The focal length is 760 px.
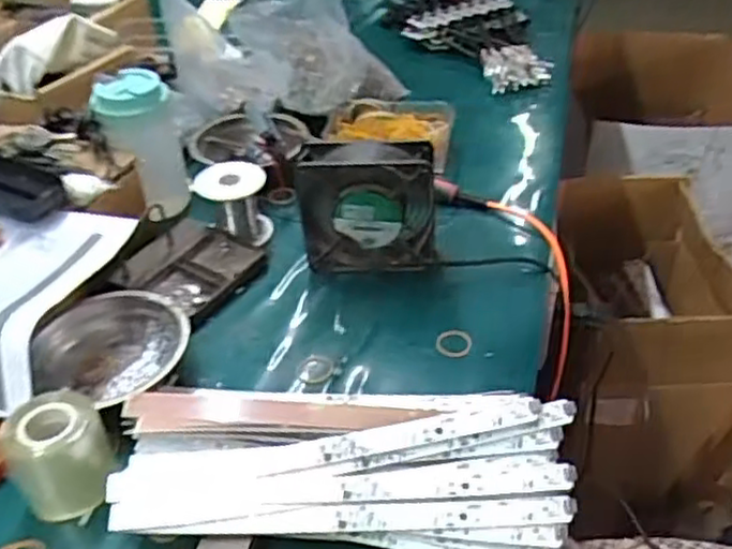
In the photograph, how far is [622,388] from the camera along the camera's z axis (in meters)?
1.07

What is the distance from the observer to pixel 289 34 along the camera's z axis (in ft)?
2.97

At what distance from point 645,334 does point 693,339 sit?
8.1cm

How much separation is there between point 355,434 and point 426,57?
74.6cm

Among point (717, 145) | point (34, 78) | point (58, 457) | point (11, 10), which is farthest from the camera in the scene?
point (717, 145)

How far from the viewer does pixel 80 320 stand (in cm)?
63.9

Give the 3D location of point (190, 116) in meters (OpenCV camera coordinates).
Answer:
(-0.211, -0.190, 0.922)

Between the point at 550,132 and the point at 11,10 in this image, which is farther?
the point at 11,10

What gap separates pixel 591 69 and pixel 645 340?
982 millimetres

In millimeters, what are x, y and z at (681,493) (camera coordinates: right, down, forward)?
(498, 347, 1176)

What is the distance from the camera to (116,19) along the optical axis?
113.1 centimetres

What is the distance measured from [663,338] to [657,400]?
120mm

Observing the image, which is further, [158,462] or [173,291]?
[173,291]

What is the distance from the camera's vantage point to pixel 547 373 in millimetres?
768

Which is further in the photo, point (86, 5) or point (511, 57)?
point (86, 5)

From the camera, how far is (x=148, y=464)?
51.1 centimetres

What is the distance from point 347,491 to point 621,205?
98.8 centimetres

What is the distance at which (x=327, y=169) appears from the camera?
64.9 centimetres

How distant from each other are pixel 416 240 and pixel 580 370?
1.411ft

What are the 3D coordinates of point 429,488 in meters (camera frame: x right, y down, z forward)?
(0.040, 0.137, 0.483)

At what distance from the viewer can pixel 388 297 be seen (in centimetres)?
69.7

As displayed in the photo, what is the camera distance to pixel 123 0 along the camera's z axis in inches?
45.63

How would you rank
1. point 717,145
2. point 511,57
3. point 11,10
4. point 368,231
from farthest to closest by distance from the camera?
1. point 717,145
2. point 11,10
3. point 511,57
4. point 368,231
